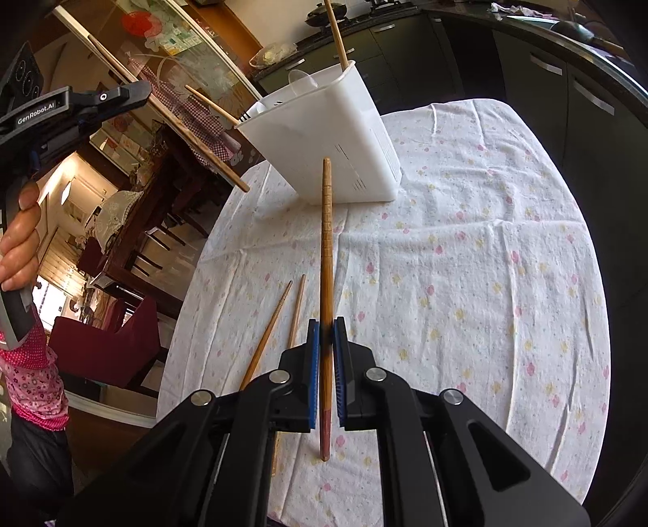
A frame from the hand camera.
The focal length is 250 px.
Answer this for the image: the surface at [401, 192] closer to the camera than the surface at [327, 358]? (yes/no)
no
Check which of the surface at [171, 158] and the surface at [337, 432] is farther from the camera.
the surface at [171, 158]
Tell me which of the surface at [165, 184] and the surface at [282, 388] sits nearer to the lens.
the surface at [282, 388]
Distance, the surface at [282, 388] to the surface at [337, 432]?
15.6 centimetres
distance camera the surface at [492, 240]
19.4 centimetres
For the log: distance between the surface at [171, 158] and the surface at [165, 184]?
25.3 centimetres
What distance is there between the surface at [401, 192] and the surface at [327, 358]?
23.3 centimetres
